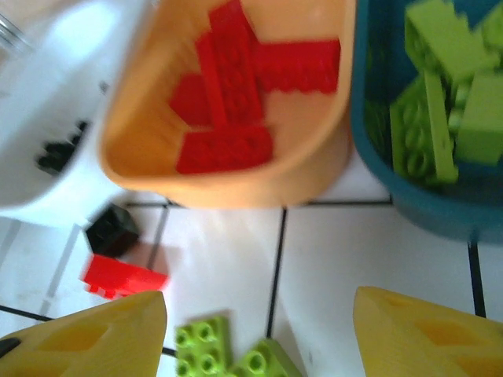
1. camera frame (x right, y forward, z up): where is the green bricks relative to the fingertip point, in m?
(-0.015, 0.078, -0.057)
